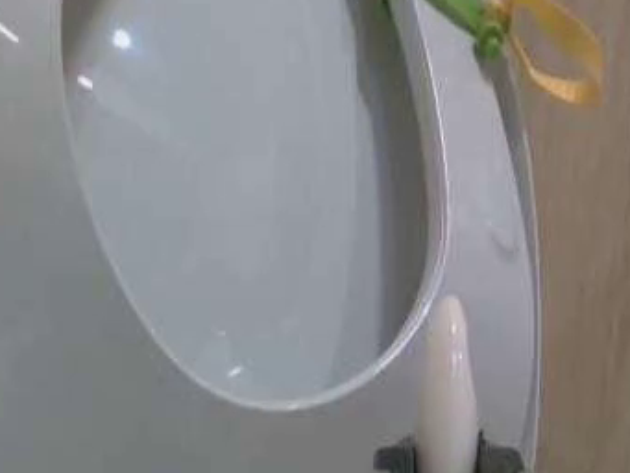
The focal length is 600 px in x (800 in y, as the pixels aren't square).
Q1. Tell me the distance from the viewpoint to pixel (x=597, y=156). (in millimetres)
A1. 741

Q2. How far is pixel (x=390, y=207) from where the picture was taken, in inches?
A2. 15.8

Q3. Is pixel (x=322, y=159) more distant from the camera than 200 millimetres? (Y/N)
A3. Y

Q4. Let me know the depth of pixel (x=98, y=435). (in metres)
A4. 0.237

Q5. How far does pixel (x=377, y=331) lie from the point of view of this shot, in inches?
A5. 15.2

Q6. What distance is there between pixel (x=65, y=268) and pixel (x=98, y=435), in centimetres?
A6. 4.8

